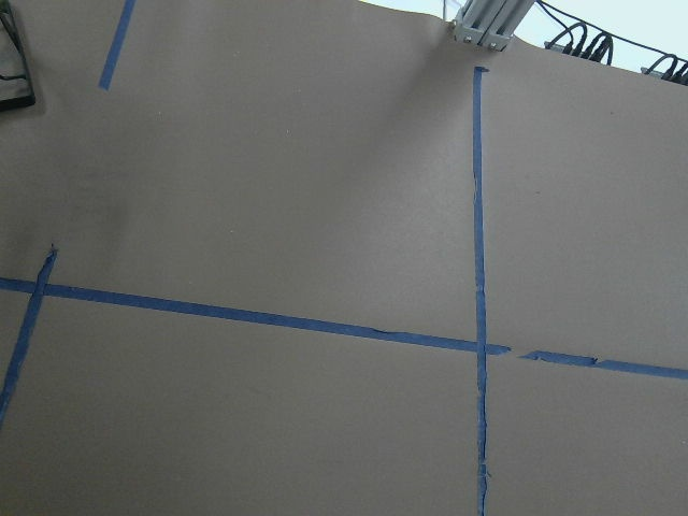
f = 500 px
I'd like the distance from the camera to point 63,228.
445 mm from the camera.
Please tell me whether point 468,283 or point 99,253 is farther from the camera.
That's point 468,283.
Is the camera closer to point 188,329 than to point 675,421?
Yep
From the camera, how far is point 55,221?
Maybe 445 mm.
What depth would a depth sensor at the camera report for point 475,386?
Maybe 478 mm.
